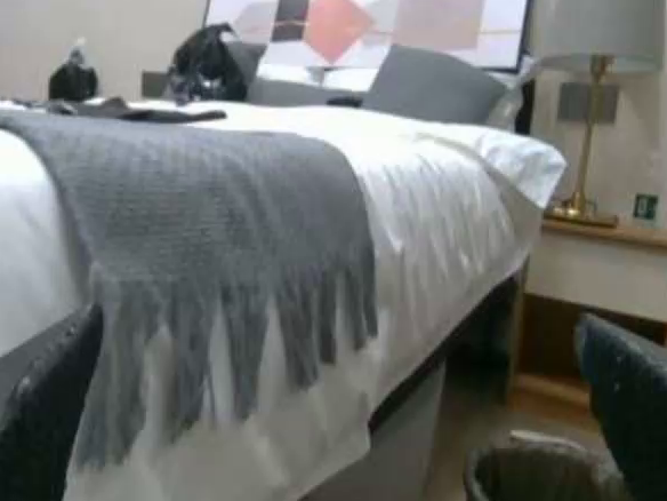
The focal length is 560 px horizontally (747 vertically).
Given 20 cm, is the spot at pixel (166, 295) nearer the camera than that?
No

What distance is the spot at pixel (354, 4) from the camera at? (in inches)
Roughly 83.5 in

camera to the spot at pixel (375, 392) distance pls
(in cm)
Roughly 72.8 cm

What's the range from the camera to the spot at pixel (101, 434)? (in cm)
Roughly 32.5 cm

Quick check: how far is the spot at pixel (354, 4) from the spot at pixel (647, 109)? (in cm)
Roughly 98.1 cm

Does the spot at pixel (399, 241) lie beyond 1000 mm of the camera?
No

